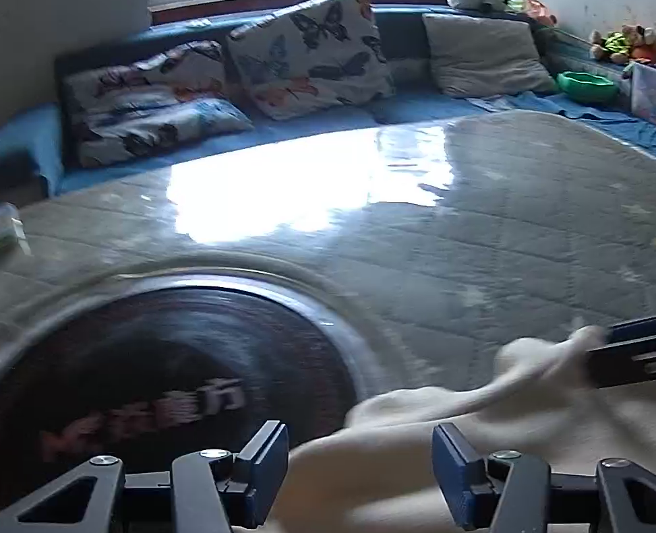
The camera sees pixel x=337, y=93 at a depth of 183 centimeters.
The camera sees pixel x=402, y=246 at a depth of 34 centimeters.
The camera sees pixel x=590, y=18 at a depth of 210 centimeters.
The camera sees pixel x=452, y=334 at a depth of 27 centimeters.
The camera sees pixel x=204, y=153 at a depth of 145 centimeters.
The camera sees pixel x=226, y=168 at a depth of 48 centimeters.
